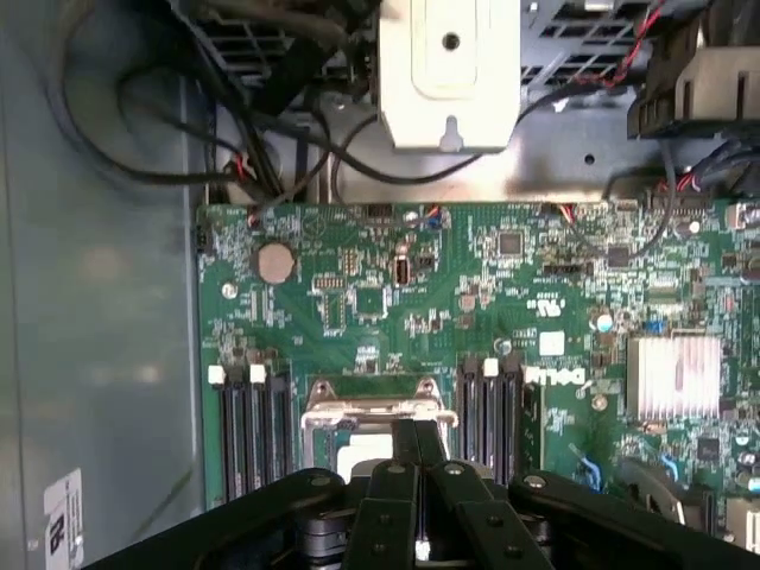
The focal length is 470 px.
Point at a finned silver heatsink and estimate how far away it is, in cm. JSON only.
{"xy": [673, 373], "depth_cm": 24.0}
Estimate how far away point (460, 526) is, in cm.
8.3
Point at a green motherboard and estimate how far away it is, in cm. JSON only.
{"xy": [468, 317], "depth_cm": 24.6}
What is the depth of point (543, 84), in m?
0.244
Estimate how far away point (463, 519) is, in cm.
8.4
